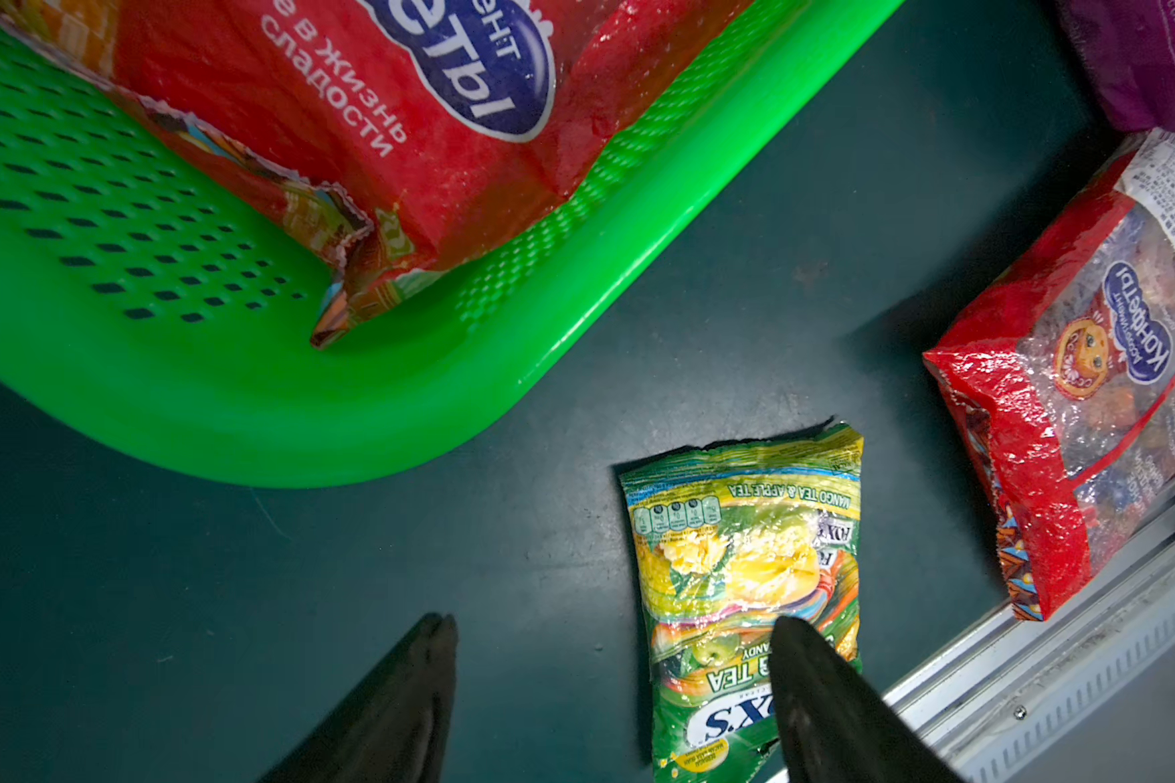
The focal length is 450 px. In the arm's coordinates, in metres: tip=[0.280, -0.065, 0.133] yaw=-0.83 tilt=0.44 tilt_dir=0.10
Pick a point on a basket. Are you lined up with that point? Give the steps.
Basket: at (395, 417)
Where the gripper would land: (544, 473)
Gap right in the image ≈ -0.046 m
Gap up in the image ≈ 0.043 m
Image right, in the arm's axes = (cos(yaw), sin(yaw)) = (cos(-0.83), sin(-0.83)) = (0.675, -0.738)
Image up, in the arm's axes = (-sin(yaw), cos(yaw)) = (0.738, 0.675)
Move = gap right × image right + gap up × image up = -0.046 × (0.675, -0.738) + 0.043 × (0.738, 0.675) = (0.001, 0.063) m
New position = tip + move = (0.280, -0.065) + (0.001, 0.063) = (0.281, -0.002) m
Distance to move = √(0.001² + 0.063²) = 0.063 m
Lined up (within 0.02 m)? 0.063 ≥ 0.02, so no
